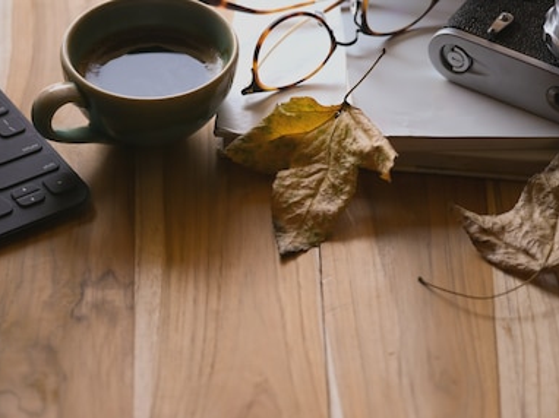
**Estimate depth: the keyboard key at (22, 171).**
90.5 centimetres

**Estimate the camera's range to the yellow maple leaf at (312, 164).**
90.2 centimetres

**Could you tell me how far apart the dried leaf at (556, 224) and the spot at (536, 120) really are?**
6.1 centimetres

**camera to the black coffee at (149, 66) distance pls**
91.1 centimetres

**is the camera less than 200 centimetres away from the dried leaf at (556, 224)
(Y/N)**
Y

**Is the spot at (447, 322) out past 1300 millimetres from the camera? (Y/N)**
N

